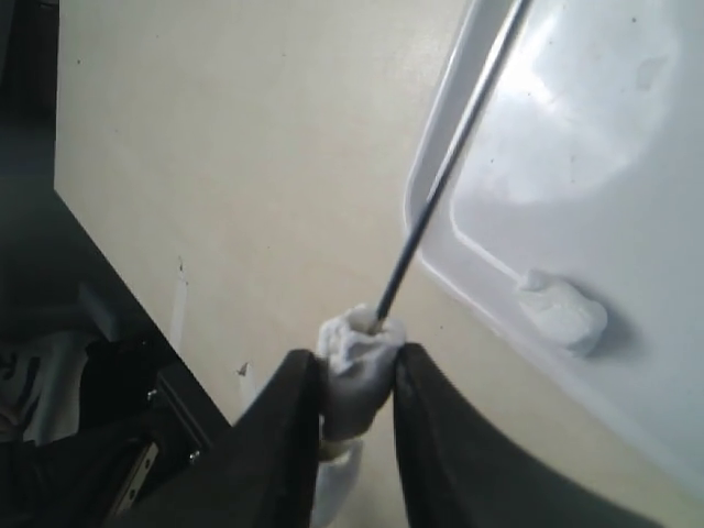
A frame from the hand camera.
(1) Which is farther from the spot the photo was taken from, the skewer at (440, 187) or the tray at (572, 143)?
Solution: The skewer lies farther out.
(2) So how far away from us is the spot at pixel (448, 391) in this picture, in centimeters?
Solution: Roughly 9.5 cm from the viewpoint.
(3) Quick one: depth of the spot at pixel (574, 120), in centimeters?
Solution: Close to 17.6 cm.
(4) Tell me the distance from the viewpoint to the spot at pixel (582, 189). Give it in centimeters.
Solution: 17.5 cm.
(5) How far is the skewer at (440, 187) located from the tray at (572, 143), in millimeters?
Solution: Estimated: 55 mm.
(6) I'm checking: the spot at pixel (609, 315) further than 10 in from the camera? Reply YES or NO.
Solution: NO.
